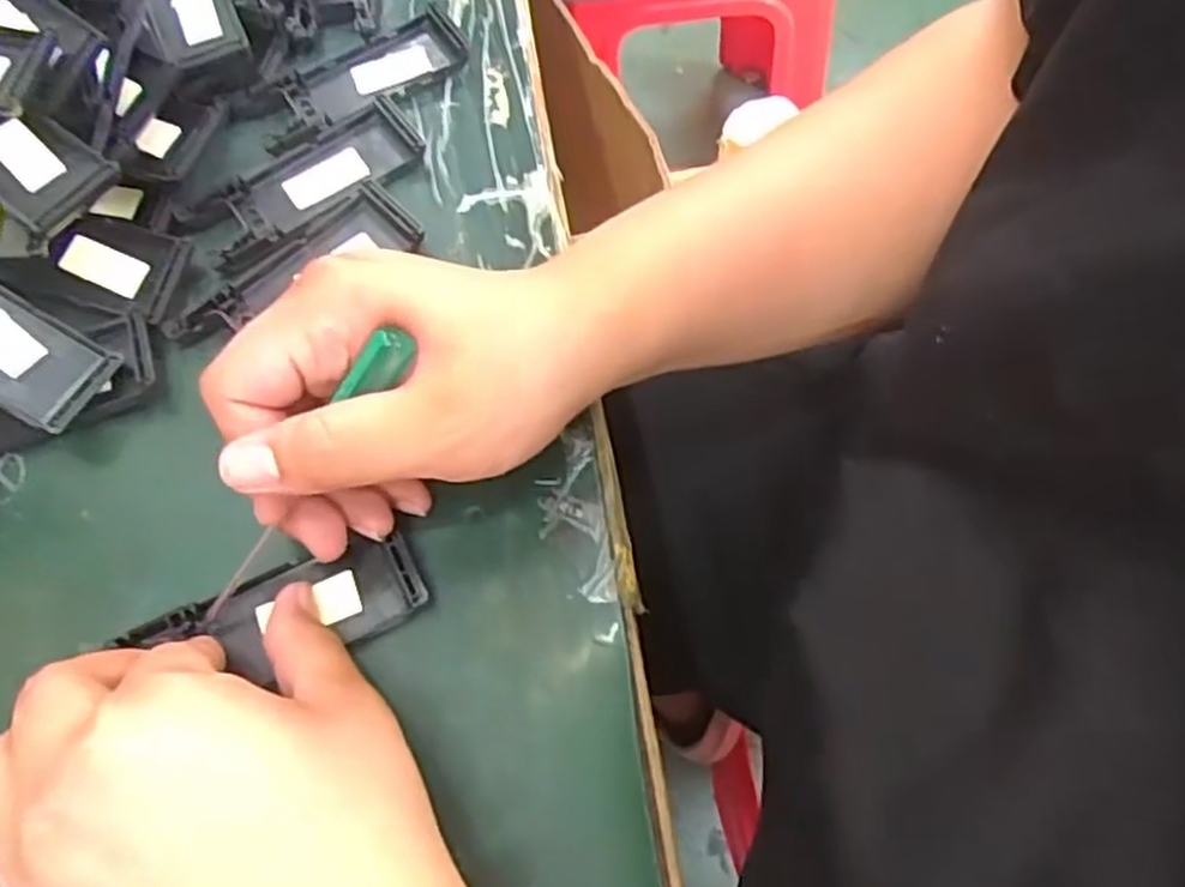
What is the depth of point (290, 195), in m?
0.373
